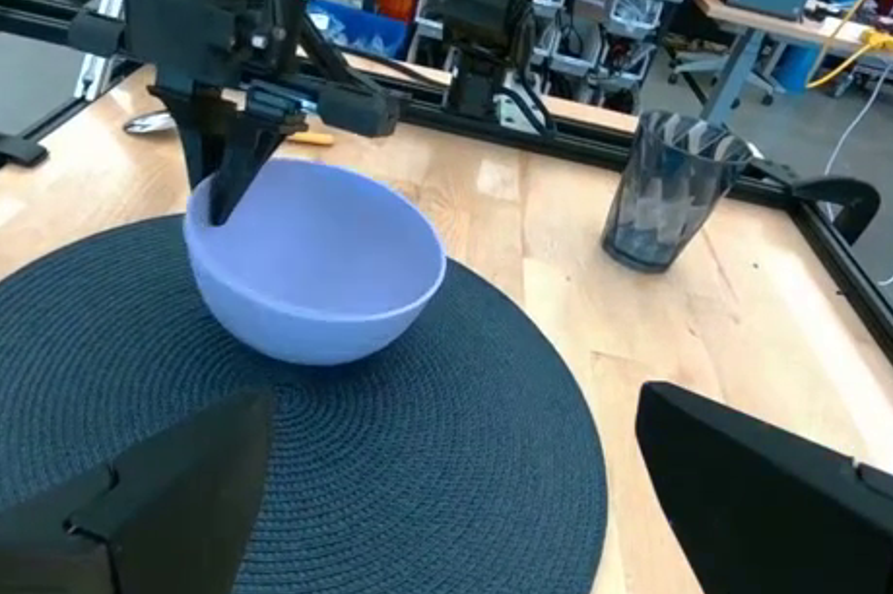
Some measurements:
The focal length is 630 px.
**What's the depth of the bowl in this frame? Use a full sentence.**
The distance between the lens and the bowl is 42.3 cm.

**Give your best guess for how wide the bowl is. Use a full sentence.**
The bowl is approximately 14.2 cm in width.

